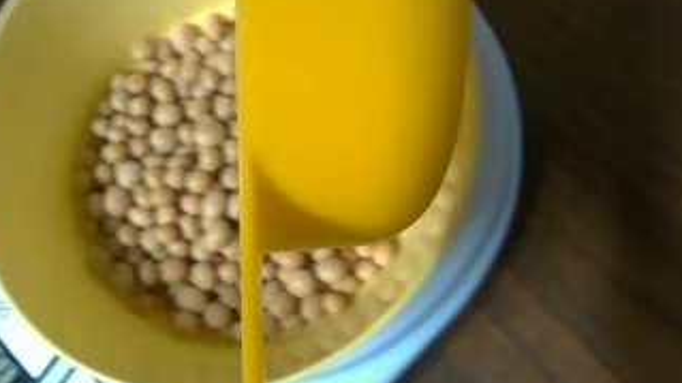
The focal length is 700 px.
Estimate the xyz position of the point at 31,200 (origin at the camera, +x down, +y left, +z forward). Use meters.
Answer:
(0.002, 0.079, 0.168)

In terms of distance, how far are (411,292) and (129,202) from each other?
8.6 cm

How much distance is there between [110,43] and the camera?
7.37 inches

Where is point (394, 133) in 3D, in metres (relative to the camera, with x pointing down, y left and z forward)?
(-0.008, -0.007, 0.098)

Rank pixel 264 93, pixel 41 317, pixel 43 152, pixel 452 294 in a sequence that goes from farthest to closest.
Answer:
pixel 452 294
pixel 43 152
pixel 41 317
pixel 264 93

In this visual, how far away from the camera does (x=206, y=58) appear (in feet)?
0.629

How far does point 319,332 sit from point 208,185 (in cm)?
5.0

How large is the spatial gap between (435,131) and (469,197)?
0.088m

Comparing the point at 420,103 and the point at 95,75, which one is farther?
the point at 95,75

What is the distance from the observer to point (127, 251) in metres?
0.180

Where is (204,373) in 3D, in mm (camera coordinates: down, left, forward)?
(40, 30, 148)

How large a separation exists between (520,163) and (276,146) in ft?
0.474

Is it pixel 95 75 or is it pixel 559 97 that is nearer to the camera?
pixel 95 75

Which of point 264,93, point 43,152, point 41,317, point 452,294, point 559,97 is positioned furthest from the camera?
point 559,97

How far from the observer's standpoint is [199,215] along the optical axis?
0.181m

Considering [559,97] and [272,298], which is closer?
[272,298]

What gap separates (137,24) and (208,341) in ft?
0.291

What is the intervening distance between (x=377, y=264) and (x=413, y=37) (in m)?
0.089

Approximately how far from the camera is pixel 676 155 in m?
0.220

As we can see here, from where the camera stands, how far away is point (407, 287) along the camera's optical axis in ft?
0.459

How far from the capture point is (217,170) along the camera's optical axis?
0.183 meters

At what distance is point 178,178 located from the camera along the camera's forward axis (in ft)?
0.595

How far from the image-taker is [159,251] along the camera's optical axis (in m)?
0.179
